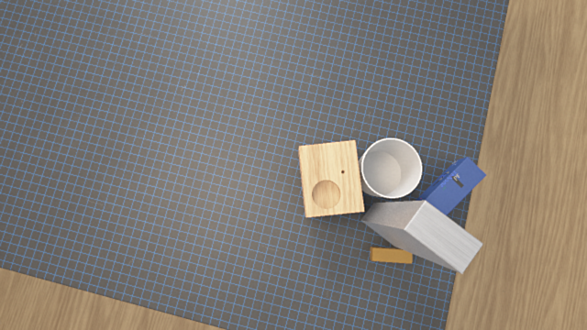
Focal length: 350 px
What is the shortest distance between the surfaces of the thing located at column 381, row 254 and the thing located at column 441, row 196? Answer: 0.038 m.
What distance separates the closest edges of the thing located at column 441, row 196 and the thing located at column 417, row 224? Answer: 0.020 m.
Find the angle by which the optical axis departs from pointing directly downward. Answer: 7 degrees.
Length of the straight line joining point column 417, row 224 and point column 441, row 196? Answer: 0.185 m.
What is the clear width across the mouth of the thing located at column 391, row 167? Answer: 0.069 m.
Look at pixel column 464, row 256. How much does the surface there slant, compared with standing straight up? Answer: 90 degrees.
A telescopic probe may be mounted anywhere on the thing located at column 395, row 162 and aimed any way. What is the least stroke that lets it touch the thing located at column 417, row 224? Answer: 0.006 m.
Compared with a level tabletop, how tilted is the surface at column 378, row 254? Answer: 1 degree.
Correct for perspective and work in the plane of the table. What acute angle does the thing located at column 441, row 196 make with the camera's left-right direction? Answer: 44 degrees.
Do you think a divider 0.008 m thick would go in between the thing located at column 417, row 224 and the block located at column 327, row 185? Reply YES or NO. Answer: YES.
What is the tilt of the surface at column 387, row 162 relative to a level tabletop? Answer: 0 degrees.
